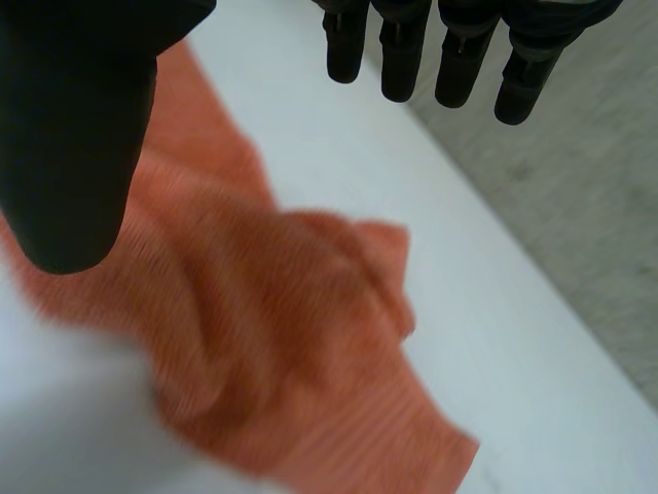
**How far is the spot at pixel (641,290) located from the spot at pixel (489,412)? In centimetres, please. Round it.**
Just about 35 cm.

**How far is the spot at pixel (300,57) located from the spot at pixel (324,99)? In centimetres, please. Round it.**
Just about 8 cm.

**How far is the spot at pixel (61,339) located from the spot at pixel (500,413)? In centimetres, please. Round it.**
Just about 33 cm.

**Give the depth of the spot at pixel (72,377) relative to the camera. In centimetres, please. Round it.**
Its depth is about 19 cm.

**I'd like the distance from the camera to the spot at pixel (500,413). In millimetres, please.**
That's 348 mm.

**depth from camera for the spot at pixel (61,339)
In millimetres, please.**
I'd say 191 mm.

